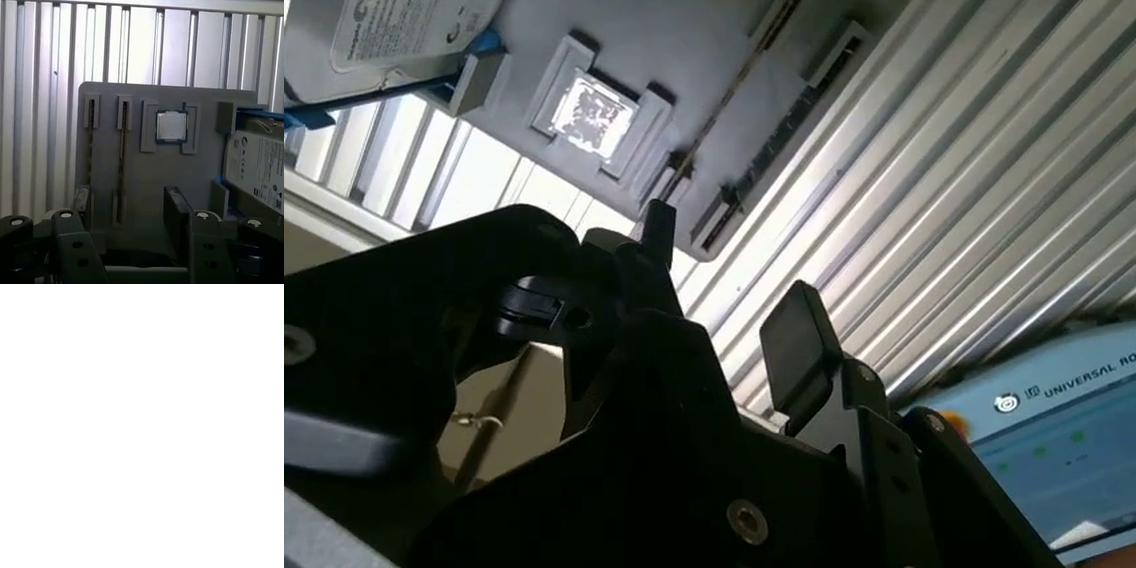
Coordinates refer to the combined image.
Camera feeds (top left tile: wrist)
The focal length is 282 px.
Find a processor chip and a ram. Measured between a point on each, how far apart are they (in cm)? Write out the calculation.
Processor chip: at (171, 126), depth ≈ 31.1 cm
Ram: at (122, 135), depth ≈ 31.6 cm
Difference in the image plane ≈ 5.4 cm
Depth difference = 31.6 − 31.1 = 0.5 cm
Total distance = √(difference in the image plane² + depth difference²) = √(5.4² + 0.5²) = 5.4 cm
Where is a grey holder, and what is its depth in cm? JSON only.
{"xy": [203, 100], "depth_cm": 32.1}
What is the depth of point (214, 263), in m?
0.079
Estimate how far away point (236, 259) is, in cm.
10.5
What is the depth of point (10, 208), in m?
0.335
